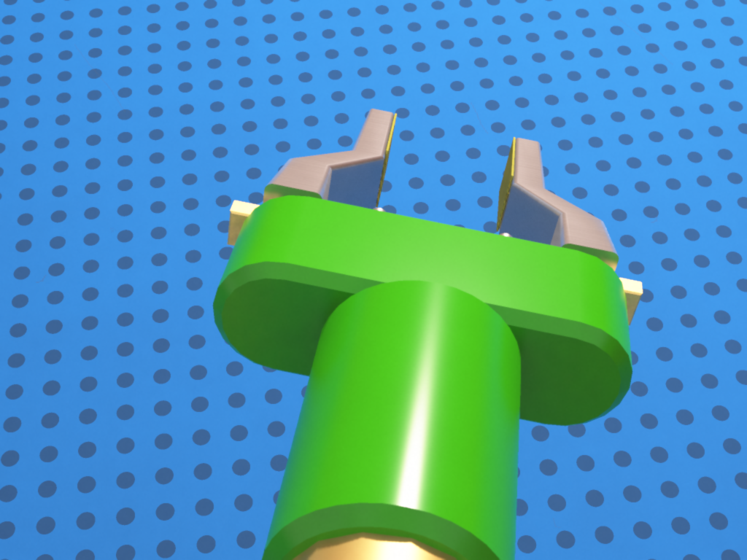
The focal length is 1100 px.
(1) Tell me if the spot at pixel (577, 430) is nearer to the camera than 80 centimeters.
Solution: Yes.
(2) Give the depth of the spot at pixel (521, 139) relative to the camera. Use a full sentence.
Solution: The camera sees the spot at pixel (521, 139) at a depth of 34.2 centimeters.
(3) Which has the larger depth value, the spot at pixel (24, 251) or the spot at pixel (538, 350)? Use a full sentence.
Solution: Between the spot at pixel (24, 251) and the spot at pixel (538, 350), the greater distance from the camera belongs to the spot at pixel (24, 251).
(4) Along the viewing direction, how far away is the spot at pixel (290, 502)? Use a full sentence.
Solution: The range from the camera to the spot at pixel (290, 502) is 21.2 centimeters.
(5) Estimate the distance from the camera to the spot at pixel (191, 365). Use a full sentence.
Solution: The spot at pixel (191, 365) appears at a camera distance of 63.6 centimeters.
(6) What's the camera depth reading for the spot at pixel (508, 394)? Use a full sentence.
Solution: The spot at pixel (508, 394) has a depth from the camera of 24.2 centimeters.
